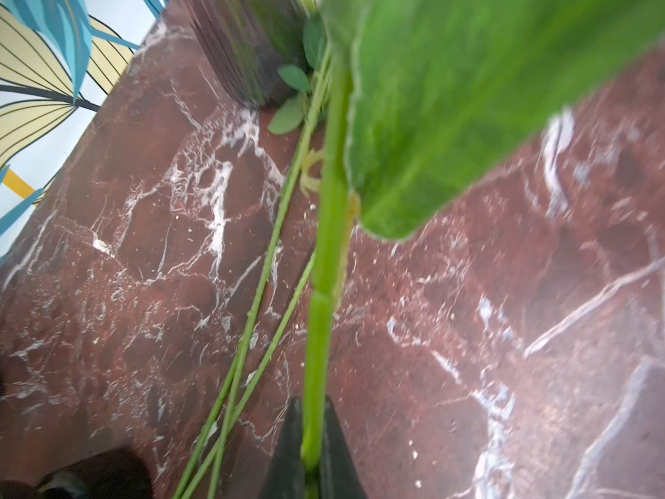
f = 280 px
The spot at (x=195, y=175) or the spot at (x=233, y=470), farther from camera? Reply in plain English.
That would be the spot at (x=195, y=175).
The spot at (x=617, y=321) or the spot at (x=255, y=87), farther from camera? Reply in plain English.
That would be the spot at (x=255, y=87).
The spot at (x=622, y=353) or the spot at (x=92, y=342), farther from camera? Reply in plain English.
That would be the spot at (x=92, y=342).
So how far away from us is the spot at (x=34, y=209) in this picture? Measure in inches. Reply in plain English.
Somewhere near 14.4 inches.
